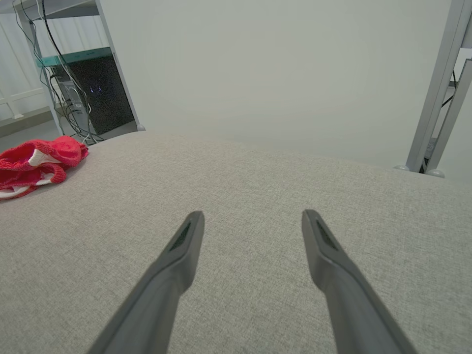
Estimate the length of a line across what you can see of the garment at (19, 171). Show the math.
True span: about 6.6 cm
Endpoints: (11, 148), (27, 193)
Span in the image = sqrt((27 - 11)^2 + (193 - 148)^2) = 48 px
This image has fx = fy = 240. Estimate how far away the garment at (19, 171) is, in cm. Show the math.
Depth = focal length * true span / span in the image = 240 * 6.6 / 48 = 33.0 cm
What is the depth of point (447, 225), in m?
0.219
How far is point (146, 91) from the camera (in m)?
0.896
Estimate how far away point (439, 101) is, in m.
0.484
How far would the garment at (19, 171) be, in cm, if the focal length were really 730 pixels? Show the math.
Depth = focal length * true span / span in the image = 730 * 6.6 / 48 = 100.4 cm
